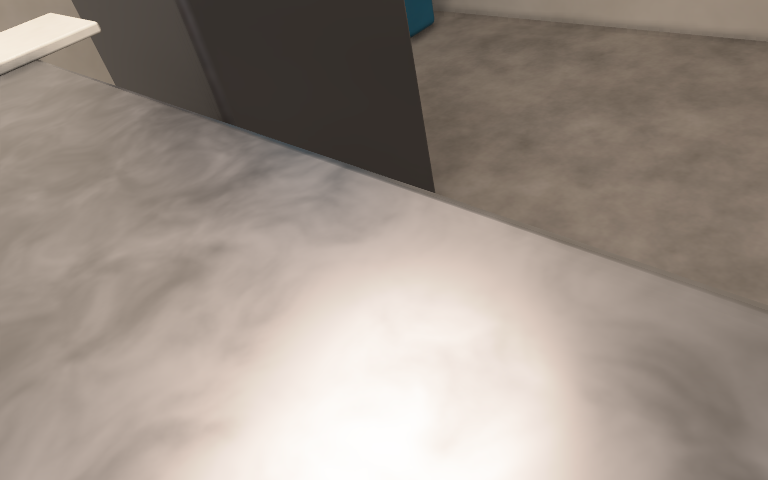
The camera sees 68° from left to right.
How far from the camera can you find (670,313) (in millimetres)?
239

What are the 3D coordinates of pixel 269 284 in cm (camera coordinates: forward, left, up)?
(30.2, 6.1, -2.4)

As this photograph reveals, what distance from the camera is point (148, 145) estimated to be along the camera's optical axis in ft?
1.515

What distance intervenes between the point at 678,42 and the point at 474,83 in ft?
2.606

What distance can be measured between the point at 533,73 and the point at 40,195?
2.091m

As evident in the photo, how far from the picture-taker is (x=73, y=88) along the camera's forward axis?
605 mm

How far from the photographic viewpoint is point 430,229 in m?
0.312

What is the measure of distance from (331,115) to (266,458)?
3.733ft

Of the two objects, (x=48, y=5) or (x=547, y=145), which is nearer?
(x=547, y=145)

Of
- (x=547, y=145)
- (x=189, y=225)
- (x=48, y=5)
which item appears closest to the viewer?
(x=189, y=225)

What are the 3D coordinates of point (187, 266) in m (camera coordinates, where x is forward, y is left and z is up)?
(0.328, 0.113, -0.015)

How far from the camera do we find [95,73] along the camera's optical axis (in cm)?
215.8

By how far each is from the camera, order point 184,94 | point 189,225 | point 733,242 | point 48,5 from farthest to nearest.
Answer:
1. point 48,5
2. point 733,242
3. point 184,94
4. point 189,225

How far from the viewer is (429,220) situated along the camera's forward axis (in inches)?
12.52

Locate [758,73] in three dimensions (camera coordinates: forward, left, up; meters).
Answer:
(1.927, -1.263, 0.562)

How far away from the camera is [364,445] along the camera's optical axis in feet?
0.719

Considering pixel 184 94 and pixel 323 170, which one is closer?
pixel 323 170

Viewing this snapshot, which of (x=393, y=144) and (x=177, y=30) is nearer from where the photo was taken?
(x=177, y=30)

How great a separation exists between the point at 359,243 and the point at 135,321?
0.409ft

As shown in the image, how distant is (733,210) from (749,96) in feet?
2.010

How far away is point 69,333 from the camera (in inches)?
11.90

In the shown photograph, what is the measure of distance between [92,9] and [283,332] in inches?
48.38

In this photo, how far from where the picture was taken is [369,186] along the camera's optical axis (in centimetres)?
35.5
